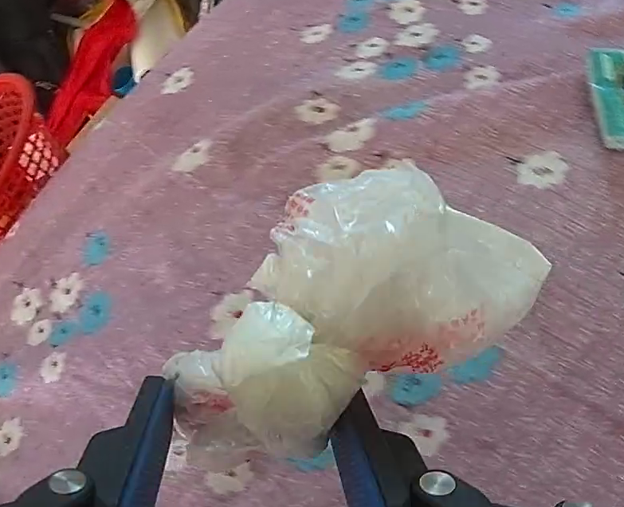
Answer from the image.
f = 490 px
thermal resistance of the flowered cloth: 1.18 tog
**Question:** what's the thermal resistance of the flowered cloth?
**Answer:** the flowered cloth has a thermal resistance of 1.18 tog.

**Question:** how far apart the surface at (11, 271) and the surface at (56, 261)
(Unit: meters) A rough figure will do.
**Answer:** Approx. 0.04 metres.

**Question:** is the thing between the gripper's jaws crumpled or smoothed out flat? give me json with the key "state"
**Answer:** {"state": "crumpled"}

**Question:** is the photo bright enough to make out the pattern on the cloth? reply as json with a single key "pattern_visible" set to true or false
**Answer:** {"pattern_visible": true}

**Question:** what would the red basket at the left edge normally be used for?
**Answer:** holding or storing things

